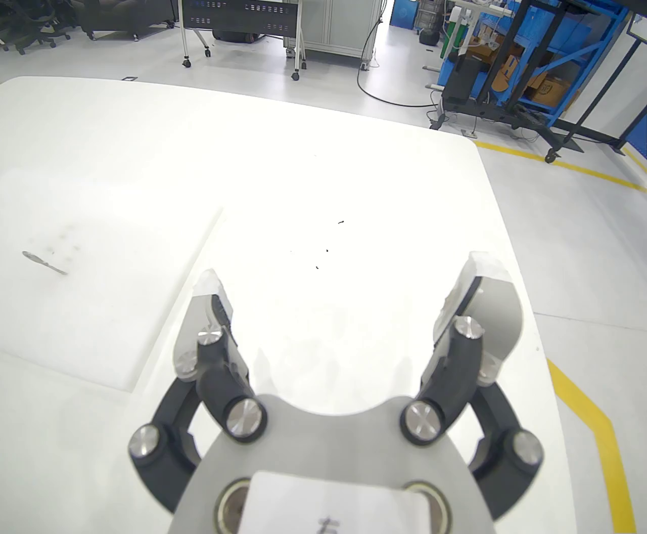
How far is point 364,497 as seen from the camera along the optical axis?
4.5 cm

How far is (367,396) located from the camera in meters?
0.19

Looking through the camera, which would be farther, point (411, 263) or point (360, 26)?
point (360, 26)

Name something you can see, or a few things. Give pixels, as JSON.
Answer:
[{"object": "key", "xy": [42, 262]}]

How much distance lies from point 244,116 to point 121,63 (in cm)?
314.4

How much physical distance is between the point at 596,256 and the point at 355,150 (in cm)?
176.4

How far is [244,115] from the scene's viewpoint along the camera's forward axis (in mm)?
404

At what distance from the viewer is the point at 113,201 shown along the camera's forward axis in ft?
0.88

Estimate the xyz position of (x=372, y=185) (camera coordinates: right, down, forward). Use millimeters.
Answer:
(59, -93, 332)

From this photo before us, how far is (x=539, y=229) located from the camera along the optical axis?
137.8 centimetres

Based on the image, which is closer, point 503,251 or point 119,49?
point 503,251

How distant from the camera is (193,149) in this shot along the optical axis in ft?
1.11

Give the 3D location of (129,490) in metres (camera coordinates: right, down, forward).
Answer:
(-0.134, 0.158, 0.139)

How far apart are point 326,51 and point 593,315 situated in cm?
338.6

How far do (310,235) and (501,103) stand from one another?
8.647 ft

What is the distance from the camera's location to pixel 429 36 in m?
3.57

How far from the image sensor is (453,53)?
2424 mm

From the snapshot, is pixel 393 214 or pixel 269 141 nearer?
pixel 393 214
